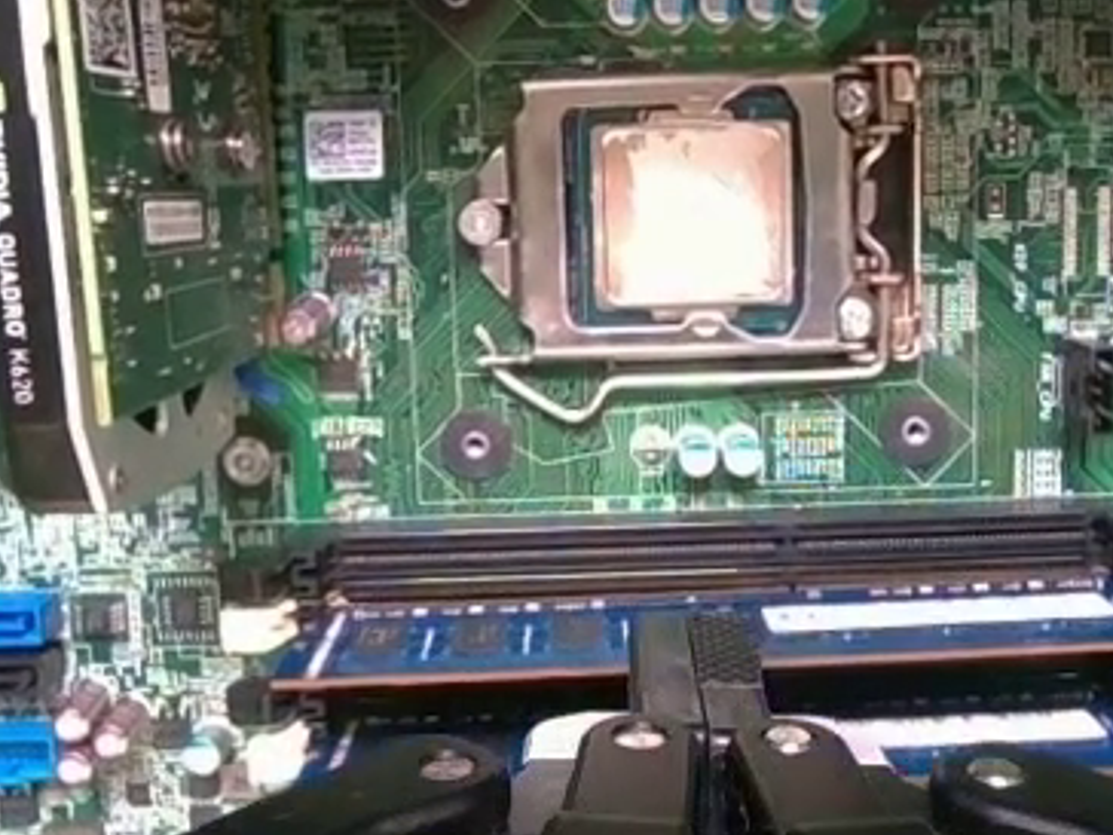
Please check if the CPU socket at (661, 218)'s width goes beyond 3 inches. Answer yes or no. no
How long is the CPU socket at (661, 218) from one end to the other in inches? 3.0 inches
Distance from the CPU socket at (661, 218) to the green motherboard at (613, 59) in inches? 1.1 inches
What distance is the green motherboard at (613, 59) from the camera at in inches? 7.8 inches
